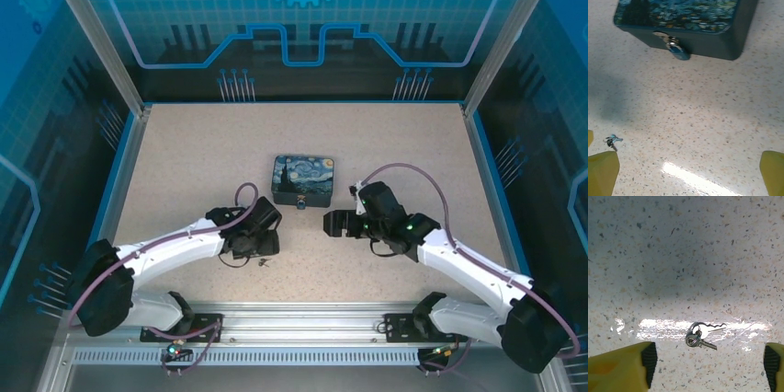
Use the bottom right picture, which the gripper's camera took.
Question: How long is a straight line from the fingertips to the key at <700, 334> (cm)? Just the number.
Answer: 5.8

